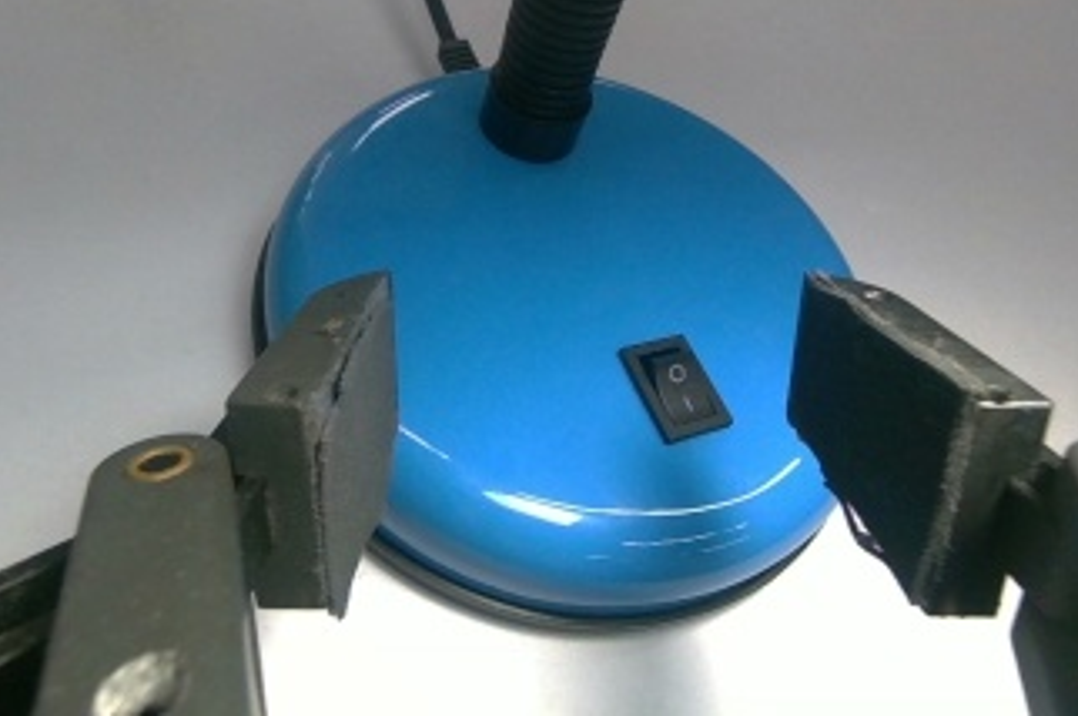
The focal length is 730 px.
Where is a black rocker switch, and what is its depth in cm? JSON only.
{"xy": [677, 389], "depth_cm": 14.1}
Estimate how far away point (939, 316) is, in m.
0.21
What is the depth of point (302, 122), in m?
0.20
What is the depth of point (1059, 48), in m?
0.33
